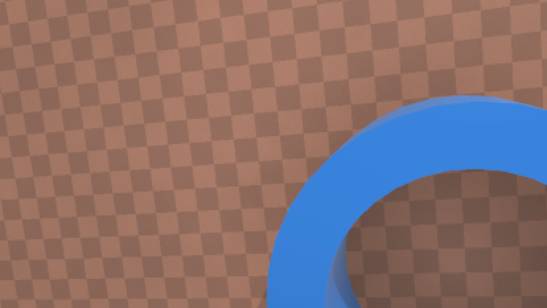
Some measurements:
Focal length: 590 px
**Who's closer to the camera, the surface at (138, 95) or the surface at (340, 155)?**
surface at (340, 155)

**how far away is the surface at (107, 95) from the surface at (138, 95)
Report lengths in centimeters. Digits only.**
1.2

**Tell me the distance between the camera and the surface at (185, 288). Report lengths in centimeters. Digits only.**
22.3

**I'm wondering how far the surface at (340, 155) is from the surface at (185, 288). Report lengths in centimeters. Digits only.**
10.0

